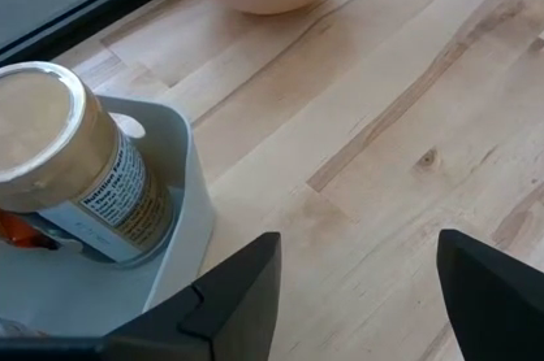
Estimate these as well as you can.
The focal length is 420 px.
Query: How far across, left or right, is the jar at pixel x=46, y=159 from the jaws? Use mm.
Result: Left by 109 mm.
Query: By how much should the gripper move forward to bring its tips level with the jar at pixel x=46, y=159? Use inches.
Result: About 1.8 in.
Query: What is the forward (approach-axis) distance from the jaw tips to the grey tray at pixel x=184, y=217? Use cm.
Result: About 8.5 cm.
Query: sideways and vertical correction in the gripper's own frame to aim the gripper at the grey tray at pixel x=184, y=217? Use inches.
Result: Left by 3.0 in and down by 1.3 in.
